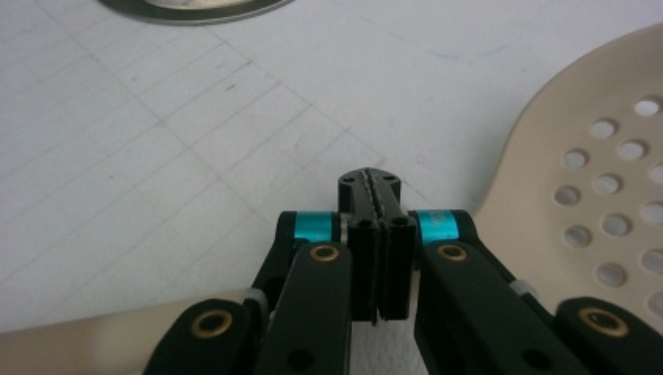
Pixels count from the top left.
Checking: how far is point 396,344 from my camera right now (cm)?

9.7

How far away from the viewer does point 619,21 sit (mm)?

168

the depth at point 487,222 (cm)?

9.7

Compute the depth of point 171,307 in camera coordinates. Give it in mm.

95

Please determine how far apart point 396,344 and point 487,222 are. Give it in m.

0.043

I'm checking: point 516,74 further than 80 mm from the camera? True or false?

true

